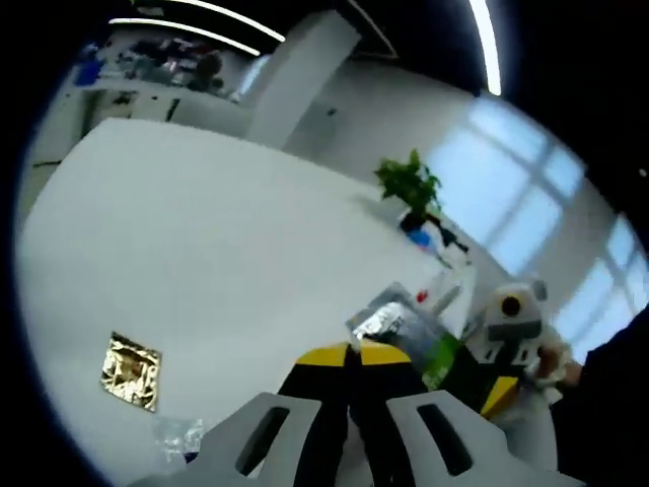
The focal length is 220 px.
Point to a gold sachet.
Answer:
(132, 370)

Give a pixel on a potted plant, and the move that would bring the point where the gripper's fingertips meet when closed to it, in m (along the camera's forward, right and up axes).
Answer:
[411,187], offset (0.801, 0.308, 0.338)

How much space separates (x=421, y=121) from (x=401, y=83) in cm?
71.7

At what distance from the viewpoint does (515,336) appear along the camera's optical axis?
0.587 feet

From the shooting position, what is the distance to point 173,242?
0.776 feet

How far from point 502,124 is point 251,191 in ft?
9.01

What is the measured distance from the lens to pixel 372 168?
2571mm

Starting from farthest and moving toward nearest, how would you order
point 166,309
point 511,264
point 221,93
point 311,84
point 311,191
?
1. point 221,93
2. point 311,84
3. point 511,264
4. point 311,191
5. point 166,309

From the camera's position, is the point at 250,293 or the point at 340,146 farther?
the point at 340,146

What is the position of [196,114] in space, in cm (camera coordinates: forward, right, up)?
(68.9, -70.8, 64.9)

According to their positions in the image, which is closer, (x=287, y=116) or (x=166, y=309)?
(x=166, y=309)

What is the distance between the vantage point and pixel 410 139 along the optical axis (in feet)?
7.51

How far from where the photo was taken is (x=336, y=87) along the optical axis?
2.67 m

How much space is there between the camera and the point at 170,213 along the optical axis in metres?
0.27

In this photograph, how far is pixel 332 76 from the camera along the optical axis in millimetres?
2681

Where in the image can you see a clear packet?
(177, 438)

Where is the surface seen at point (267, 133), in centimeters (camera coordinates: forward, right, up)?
(232.9, -98.4, 148.4)

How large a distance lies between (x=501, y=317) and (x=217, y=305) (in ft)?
1.10

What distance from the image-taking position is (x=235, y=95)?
2.67 meters

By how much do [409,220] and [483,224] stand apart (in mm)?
1453
